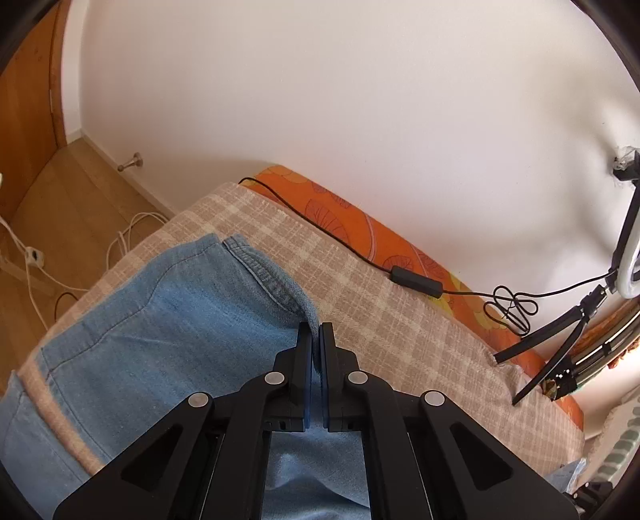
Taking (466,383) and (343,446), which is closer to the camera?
(343,446)

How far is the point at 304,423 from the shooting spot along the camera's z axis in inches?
2.43

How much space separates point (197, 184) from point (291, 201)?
1.045 feet

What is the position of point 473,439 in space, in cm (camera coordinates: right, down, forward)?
(4.2, 4.7, 4.3)

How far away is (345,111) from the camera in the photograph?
0.268 meters

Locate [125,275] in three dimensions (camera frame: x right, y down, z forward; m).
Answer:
(-0.175, 0.010, 0.176)

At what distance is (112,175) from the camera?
0.640 metres

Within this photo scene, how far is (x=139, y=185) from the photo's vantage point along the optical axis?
62.5 cm

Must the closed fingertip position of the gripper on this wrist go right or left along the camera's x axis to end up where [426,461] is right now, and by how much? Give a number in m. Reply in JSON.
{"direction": "right", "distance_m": 0.031}

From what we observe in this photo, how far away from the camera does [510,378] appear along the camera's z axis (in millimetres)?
243

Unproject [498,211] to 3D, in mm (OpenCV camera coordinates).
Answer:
(233, -68, 246)

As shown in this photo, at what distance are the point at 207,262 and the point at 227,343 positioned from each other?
73mm

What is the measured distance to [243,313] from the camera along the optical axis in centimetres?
17.9

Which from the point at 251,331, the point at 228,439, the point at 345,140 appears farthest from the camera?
the point at 345,140

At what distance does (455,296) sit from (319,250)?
7.75 inches

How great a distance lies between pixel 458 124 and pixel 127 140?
861mm

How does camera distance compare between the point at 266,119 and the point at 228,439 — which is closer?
the point at 228,439

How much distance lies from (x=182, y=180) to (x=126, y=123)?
344 mm

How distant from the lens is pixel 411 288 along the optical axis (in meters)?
0.274

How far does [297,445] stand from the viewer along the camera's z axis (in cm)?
13.3

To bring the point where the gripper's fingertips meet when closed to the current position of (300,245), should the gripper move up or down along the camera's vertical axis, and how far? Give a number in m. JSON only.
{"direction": "up", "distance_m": 0.055}

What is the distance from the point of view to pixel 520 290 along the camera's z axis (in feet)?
0.919

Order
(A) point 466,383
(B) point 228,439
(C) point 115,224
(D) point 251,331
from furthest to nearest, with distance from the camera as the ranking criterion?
(C) point 115,224 > (A) point 466,383 > (D) point 251,331 > (B) point 228,439

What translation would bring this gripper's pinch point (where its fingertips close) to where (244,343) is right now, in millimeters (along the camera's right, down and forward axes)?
(-52, 22, 37)

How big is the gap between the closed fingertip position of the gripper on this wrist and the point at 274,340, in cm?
5.7

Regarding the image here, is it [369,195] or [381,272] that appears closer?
[381,272]

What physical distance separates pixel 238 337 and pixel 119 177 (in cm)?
90.2
